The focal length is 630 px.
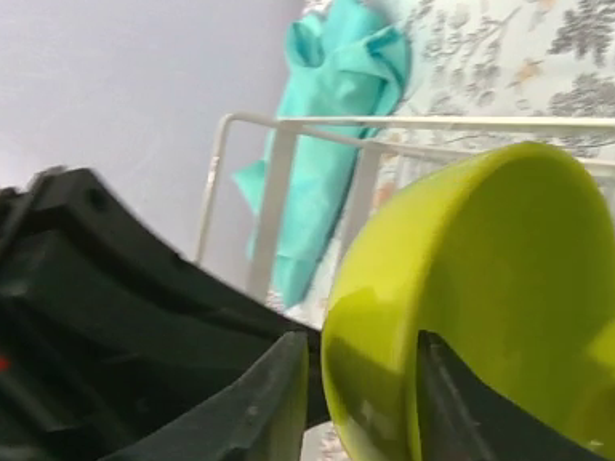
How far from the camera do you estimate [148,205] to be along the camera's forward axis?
73.0 cm

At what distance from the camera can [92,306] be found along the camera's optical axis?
173 mm

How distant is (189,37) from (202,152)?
4.94 inches

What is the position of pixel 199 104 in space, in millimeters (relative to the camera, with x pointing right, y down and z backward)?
(-120, -140, -731)

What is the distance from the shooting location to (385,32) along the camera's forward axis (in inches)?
17.66

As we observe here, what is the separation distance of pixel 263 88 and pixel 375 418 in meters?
0.651

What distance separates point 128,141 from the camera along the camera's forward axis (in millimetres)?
713

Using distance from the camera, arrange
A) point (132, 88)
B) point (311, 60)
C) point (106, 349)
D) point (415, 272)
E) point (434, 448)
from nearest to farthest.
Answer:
point (434, 448) → point (415, 272) → point (106, 349) → point (311, 60) → point (132, 88)

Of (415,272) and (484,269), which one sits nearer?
(415,272)

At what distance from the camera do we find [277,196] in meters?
0.360

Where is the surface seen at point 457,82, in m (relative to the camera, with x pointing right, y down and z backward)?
(0.093, -0.091, -0.387)

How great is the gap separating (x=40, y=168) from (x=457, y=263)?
0.603 metres

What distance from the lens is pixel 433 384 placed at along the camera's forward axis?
0.354 feet

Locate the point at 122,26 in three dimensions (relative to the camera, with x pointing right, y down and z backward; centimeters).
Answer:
(-19.3, -21.4, -69.4)

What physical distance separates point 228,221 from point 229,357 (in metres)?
0.575

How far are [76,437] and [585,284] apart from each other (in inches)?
6.39

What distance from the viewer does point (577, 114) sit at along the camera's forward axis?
0.285m

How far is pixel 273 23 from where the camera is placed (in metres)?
0.743

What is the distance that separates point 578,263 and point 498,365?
0.041 meters

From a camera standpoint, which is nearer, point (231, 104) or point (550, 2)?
point (550, 2)

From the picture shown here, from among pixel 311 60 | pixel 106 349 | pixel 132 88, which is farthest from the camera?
pixel 132 88

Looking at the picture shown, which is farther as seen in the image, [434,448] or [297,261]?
[297,261]

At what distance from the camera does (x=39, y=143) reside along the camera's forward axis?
0.686m
